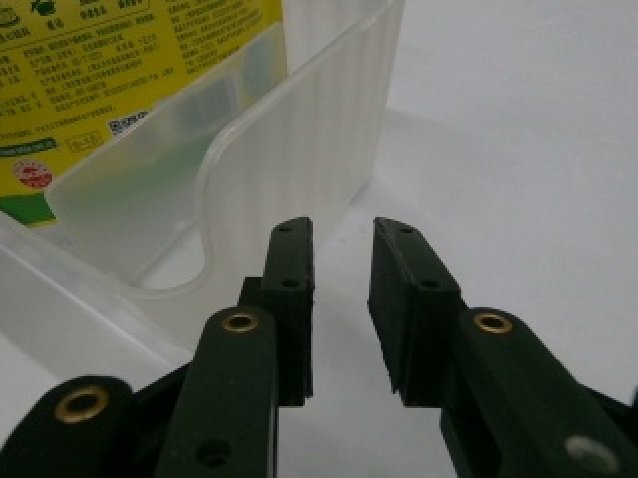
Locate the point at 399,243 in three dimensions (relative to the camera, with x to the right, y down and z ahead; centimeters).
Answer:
(1.6, 0.1, 8.8)

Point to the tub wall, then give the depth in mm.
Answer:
[282, 168], 130 mm

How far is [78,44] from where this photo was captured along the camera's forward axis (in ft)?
0.481

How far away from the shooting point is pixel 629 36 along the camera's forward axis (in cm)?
29.0

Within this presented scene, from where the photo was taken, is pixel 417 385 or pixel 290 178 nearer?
pixel 417 385

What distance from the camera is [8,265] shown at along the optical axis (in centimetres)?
20.0

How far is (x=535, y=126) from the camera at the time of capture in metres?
0.238

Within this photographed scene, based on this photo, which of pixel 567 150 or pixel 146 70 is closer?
pixel 146 70

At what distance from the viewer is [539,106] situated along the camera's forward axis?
0.816 ft

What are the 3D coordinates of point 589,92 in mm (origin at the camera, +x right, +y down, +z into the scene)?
(157, -85, 255)

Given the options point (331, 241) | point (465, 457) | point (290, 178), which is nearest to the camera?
point (465, 457)

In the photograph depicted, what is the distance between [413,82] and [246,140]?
197 mm

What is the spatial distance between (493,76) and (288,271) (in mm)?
244

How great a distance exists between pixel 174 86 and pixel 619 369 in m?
0.198

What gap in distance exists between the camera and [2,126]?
15.2cm

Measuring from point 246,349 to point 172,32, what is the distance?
145 mm

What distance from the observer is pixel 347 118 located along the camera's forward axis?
158 mm

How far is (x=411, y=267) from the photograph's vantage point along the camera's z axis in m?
0.079
